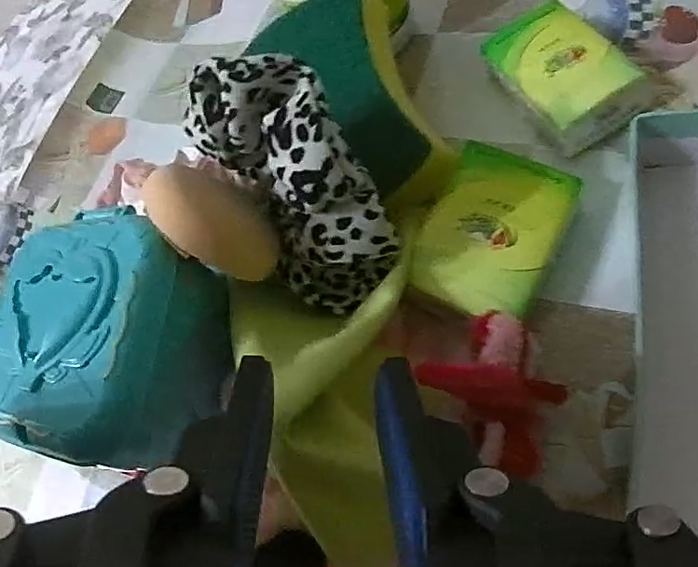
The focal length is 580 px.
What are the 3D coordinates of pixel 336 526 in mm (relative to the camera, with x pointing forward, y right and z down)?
(142, -2, 64)

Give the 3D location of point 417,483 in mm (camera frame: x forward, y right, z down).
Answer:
(81, 10, 30)

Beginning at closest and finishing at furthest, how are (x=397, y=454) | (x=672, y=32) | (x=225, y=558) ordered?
(x=225, y=558), (x=397, y=454), (x=672, y=32)

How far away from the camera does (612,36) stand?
227 mm

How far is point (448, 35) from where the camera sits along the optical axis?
0.872 feet

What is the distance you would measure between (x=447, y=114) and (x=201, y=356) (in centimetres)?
15.3

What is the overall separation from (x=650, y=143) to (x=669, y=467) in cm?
11.1

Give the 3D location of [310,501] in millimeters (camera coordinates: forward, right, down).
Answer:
(141, -9, 57)

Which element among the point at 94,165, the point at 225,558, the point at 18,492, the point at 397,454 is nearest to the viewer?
the point at 225,558

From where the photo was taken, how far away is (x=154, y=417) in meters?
0.155

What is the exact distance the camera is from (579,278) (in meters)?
0.195

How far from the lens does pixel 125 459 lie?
0.493 feet

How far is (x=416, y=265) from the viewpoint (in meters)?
0.190

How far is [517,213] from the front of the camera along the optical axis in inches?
7.43

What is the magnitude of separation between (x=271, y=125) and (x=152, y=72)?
0.234 m

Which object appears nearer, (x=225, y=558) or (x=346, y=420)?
(x=225, y=558)

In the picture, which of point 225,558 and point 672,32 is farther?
point 672,32

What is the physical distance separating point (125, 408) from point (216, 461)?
0.238 ft

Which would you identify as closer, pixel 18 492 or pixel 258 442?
pixel 258 442

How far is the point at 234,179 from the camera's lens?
0.169 meters

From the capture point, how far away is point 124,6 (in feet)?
1.403

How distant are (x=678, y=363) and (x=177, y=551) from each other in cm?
16.2

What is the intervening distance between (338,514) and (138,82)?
312 millimetres
